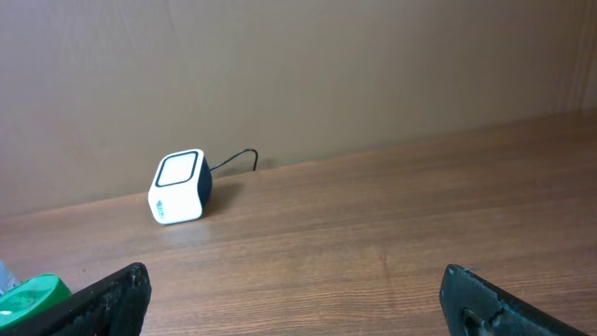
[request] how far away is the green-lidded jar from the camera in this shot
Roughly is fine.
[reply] 29 centimeters
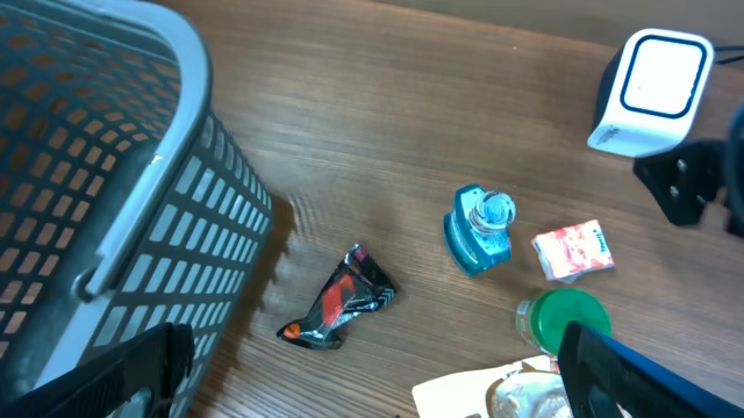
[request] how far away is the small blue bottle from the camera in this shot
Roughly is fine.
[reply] 30 centimeters
